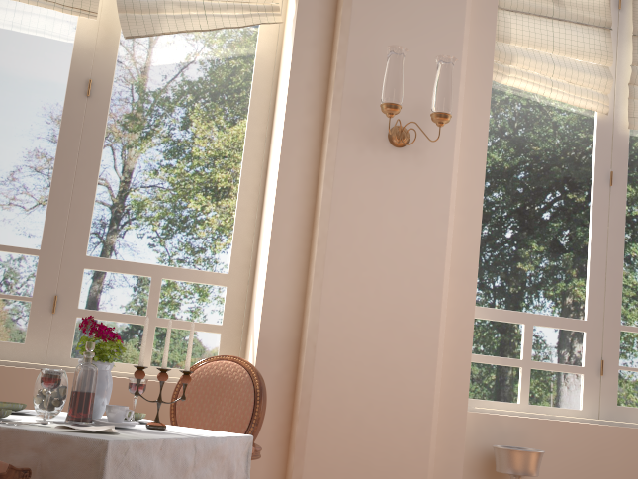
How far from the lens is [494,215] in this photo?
4430 mm

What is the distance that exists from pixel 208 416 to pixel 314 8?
1.87 m

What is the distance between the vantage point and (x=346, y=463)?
11.7ft

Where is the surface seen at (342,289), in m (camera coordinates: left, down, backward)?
(-0.10, 0.21, -3.67)

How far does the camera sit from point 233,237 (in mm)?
4106

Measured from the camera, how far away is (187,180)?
411 centimetres

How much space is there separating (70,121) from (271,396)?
5.06 feet

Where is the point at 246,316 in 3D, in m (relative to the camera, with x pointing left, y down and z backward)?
(0.33, 0.35, -4.07)

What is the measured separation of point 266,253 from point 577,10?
7.27 feet

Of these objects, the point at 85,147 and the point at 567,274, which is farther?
the point at 567,274

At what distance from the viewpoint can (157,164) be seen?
4086 millimetres

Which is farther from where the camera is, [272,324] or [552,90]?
[552,90]

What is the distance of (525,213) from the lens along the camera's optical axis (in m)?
4.47

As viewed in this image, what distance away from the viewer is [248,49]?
4260mm

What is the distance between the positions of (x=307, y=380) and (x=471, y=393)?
105 cm

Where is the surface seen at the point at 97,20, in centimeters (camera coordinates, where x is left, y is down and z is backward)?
(103, -102, -411)

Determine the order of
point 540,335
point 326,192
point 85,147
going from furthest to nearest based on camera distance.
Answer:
point 540,335
point 85,147
point 326,192

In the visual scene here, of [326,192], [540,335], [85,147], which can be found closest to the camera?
[326,192]

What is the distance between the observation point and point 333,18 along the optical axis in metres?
3.99

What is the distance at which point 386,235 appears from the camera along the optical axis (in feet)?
12.3

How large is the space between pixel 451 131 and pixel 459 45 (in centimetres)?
41

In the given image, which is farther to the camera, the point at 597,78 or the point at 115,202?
the point at 597,78

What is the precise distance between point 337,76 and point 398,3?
45 centimetres
